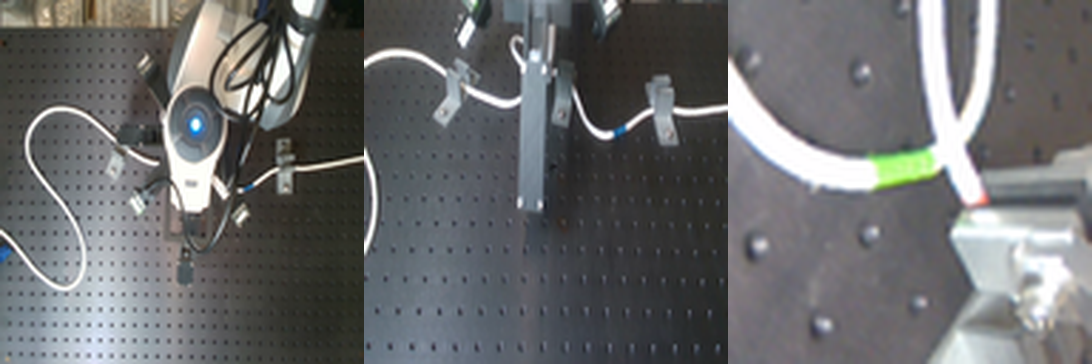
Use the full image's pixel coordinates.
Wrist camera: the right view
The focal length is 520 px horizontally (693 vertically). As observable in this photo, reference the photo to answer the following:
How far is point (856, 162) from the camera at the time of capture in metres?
0.144

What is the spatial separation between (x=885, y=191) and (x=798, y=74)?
0.038 metres

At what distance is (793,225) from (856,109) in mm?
33

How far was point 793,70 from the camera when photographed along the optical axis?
0.451 ft

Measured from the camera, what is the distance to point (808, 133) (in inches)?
5.49

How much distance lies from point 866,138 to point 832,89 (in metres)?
0.015

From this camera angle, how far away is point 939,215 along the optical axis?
0.170 m

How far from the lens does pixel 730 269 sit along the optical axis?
0.400ft

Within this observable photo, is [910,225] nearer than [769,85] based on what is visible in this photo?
No

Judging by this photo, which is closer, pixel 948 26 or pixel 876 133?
pixel 876 133

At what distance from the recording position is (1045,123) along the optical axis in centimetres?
21.5

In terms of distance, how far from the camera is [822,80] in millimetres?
143

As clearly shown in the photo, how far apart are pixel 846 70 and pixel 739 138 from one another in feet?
0.123

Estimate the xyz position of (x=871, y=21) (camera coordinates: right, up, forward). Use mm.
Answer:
(-12, 37, 156)

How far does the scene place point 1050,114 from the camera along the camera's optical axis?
21.7 centimetres

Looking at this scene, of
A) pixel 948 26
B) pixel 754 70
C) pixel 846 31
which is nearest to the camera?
pixel 754 70

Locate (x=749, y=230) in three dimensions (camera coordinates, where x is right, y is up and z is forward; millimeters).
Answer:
(-40, -9, 126)
